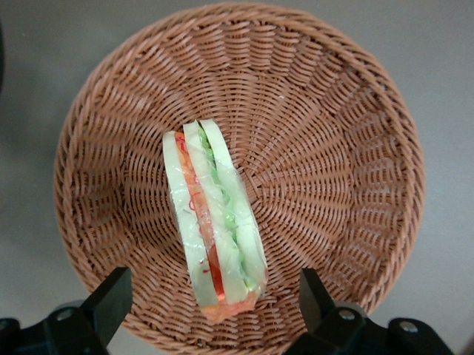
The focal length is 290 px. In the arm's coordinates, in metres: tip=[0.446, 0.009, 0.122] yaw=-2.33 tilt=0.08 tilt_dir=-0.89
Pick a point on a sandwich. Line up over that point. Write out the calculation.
Sandwich: at (215, 221)
Where the gripper would land: (218, 268)
Offset right in the picture ≈ -0.003 m
Offset up in the picture ≈ 0.025 m
Picture right, in the arm's axes = (cos(yaw), sin(yaw)) = (cos(-2.33), sin(-2.33)) = (-0.688, -0.725)
Picture up, in the arm's axes = (-sin(yaw), cos(yaw)) = (0.725, -0.688)
Move = offset right · picture right + offset up · picture up = -0.003 · (-0.688, -0.725) + 0.025 · (0.725, -0.688) = (0.020, -0.015) m
New position = tip + move = (0.446, 0.009) + (0.020, -0.015) = (0.466, -0.006) m
Distance to move = √(0.020² + (-0.015)²) = 0.025 m
Lined up before moving (within 0.02 m)? 0.025 ≥ 0.02, so no
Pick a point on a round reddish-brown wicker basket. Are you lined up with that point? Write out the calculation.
Round reddish-brown wicker basket: at (332, 148)
Where the gripper would land: (218, 268)
Offset right in the picture ≈ 0.100 m
Offset up in the picture ≈ 0.073 m
Picture right, in the arm's axes = (cos(yaw), sin(yaw)) = (cos(-2.33), sin(-2.33)) = (-0.688, -0.725)
Picture up, in the arm's axes = (-sin(yaw), cos(yaw)) = (0.725, -0.688)
Move = offset right · picture right + offset up · picture up = 0.100 · (-0.688, -0.725) + 0.073 · (0.725, -0.688) = (-0.016, -0.123) m
New position = tip + move = (0.446, 0.009) + (-0.016, -0.123) = (0.430, -0.114) m
Distance to move = √((-0.016)² + (-0.123)²) = 0.124 m
Lined up (within 0.02 m)? 0.124 ≥ 0.02, so no
